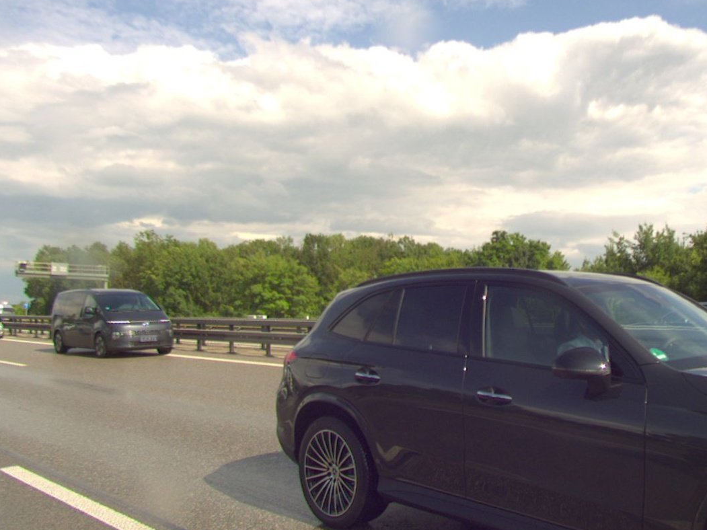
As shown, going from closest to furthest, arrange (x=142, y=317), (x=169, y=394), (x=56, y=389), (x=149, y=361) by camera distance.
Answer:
(x=169, y=394) < (x=56, y=389) < (x=149, y=361) < (x=142, y=317)

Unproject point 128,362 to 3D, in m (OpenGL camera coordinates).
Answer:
(-5.89, -2.56, -18.94)

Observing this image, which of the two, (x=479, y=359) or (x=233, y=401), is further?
(x=233, y=401)

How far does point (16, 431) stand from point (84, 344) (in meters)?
12.7

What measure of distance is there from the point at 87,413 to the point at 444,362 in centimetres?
738

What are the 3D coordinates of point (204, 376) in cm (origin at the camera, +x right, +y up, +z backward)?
(-302, -229, -1453)

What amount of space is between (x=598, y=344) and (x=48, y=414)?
870 centimetres

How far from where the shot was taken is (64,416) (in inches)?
378

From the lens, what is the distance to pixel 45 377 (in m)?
15.6

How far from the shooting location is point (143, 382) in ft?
44.4

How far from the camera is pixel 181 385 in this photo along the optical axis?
1297 centimetres

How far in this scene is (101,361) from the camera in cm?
1950

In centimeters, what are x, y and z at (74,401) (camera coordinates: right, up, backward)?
(-424, -208, -1104)

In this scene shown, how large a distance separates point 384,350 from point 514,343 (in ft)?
3.28

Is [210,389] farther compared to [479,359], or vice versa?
[210,389]

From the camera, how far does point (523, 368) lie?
441cm

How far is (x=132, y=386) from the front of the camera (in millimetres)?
12879

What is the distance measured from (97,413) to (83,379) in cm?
525

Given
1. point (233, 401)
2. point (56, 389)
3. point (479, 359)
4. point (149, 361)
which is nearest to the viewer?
point (479, 359)

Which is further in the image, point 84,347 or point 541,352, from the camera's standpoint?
point 84,347

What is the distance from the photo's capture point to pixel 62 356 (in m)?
22.2

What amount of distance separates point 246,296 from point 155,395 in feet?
217

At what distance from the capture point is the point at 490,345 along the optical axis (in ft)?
14.1
